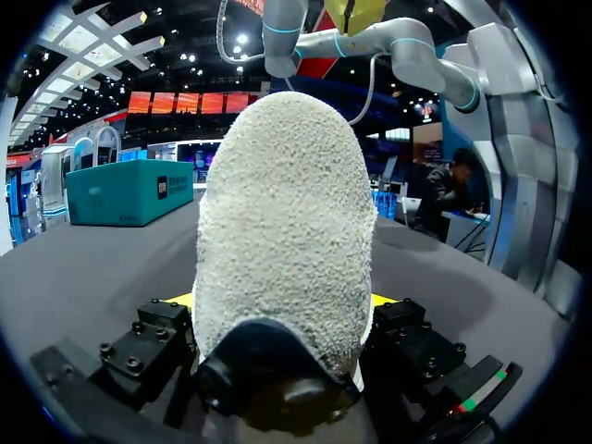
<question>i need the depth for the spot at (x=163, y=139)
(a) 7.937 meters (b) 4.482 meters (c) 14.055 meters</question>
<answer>b</answer>
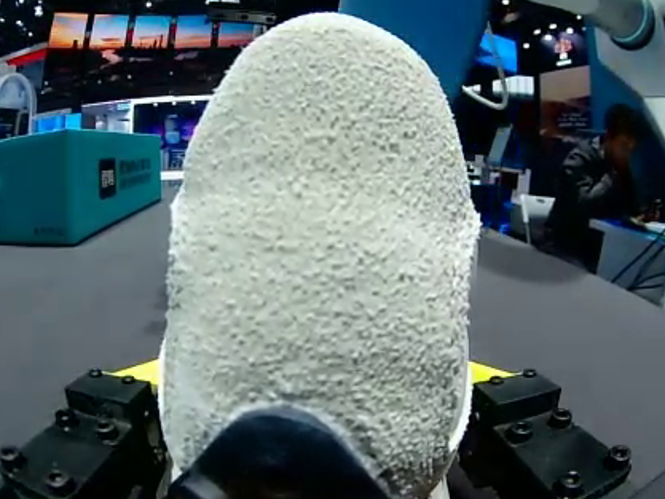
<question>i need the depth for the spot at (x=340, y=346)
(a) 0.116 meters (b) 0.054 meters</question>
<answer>b</answer>
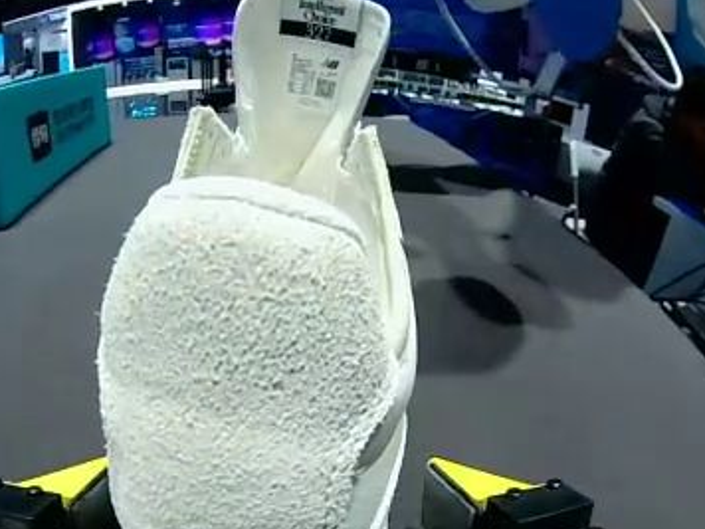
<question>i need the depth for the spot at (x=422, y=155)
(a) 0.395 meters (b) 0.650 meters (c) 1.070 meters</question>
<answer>b</answer>
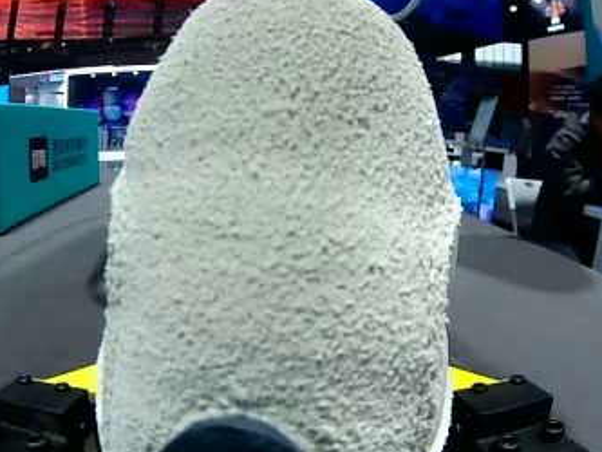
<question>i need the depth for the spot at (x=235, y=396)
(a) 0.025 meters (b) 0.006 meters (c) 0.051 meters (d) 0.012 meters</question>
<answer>c</answer>
